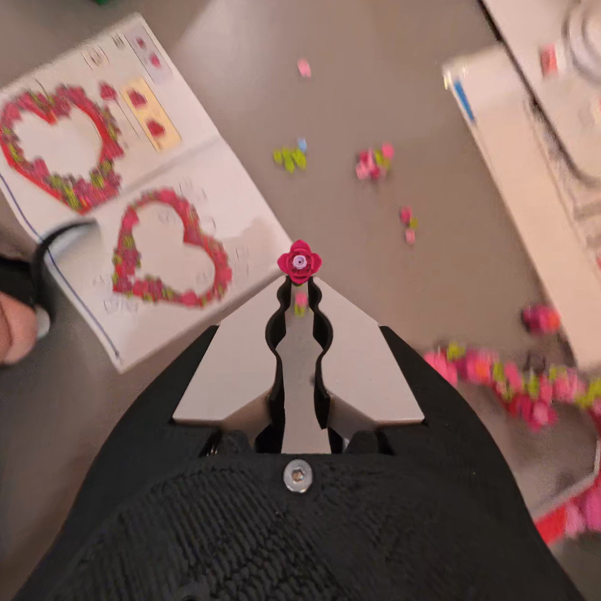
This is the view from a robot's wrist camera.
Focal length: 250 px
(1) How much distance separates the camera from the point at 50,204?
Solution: 20.1 cm
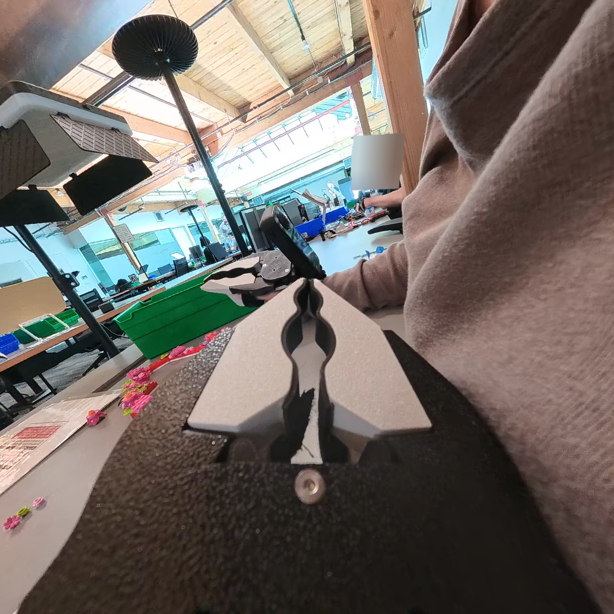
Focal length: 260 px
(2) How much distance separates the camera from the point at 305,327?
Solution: 39.9 cm
